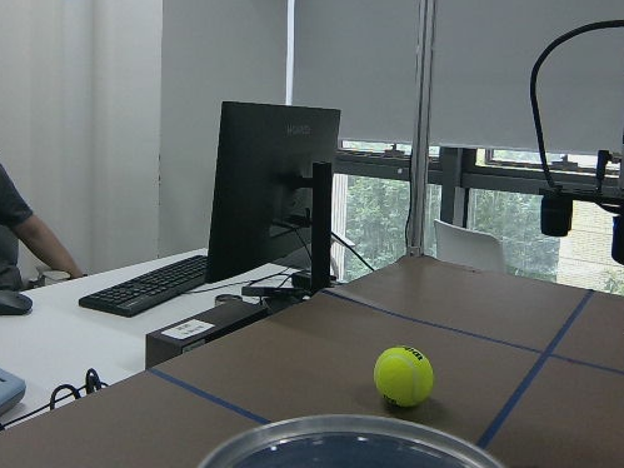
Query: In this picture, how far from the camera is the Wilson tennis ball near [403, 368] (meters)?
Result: 0.656 m
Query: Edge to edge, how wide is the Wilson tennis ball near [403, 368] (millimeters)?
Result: 67 mm
